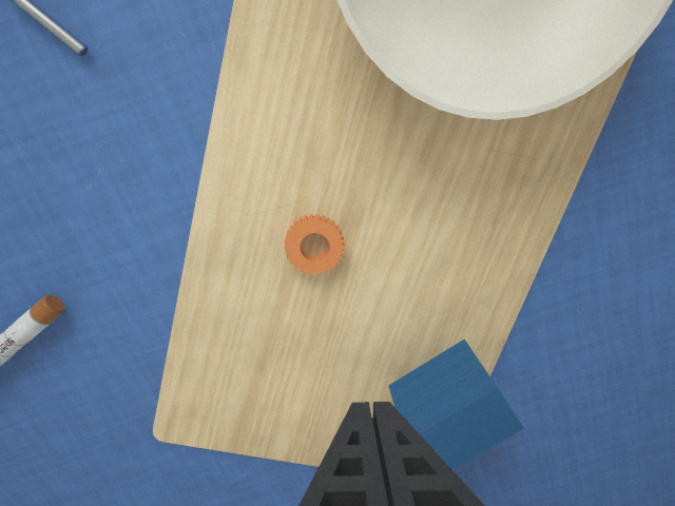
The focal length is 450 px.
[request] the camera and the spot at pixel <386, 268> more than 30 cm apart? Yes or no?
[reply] No
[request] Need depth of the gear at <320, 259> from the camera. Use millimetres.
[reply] 246 mm
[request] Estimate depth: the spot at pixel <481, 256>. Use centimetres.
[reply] 26 cm
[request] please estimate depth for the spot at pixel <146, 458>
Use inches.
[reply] 12 in
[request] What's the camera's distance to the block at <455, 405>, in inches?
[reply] 9 in
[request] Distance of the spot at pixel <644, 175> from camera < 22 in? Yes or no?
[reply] Yes
